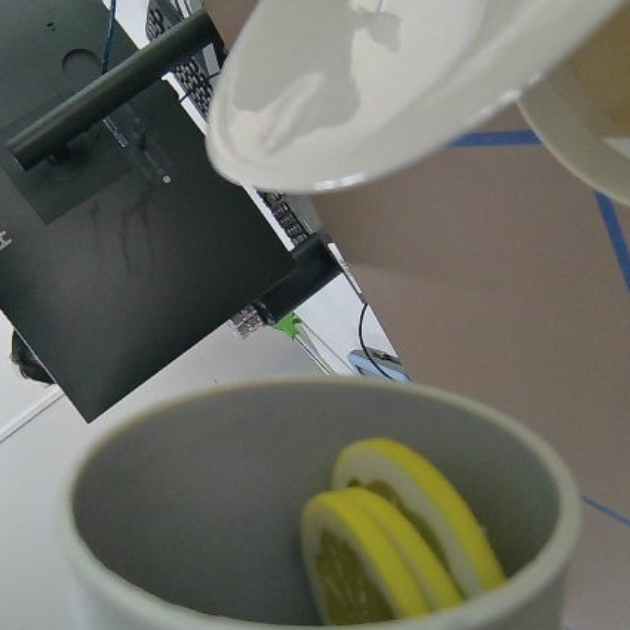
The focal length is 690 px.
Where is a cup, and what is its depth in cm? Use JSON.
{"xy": [181, 519], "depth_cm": 14.1}
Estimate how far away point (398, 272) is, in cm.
69.9
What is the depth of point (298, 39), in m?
0.13
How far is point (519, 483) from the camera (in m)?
0.12
